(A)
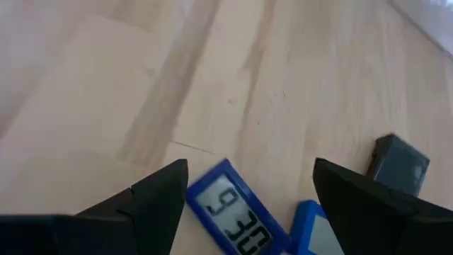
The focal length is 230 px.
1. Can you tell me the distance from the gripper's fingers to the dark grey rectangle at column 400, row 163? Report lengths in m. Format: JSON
{"estimate_m": 0.122}
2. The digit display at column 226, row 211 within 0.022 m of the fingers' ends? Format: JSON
{"estimate": false}
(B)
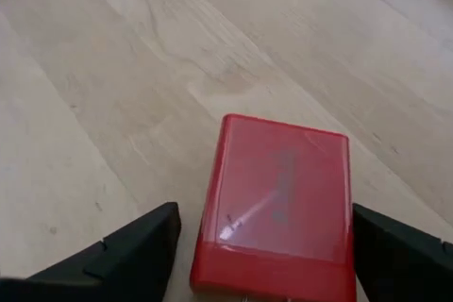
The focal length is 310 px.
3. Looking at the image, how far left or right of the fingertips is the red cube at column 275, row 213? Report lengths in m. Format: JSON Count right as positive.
{"right_m": 0.002}
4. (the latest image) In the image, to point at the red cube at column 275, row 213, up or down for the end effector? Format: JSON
{"estimate": "up"}
